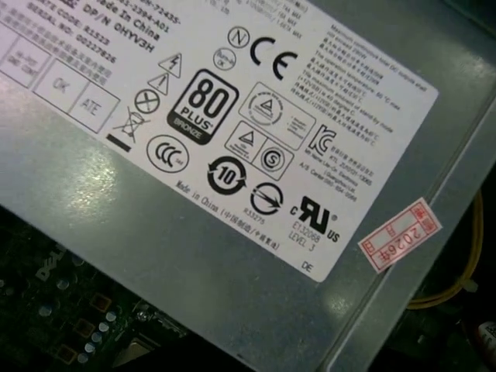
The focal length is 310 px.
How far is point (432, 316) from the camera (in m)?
0.21
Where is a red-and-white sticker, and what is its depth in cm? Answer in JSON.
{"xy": [405, 232], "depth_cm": 5.6}
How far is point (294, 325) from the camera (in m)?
0.06
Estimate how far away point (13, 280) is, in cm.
18.8
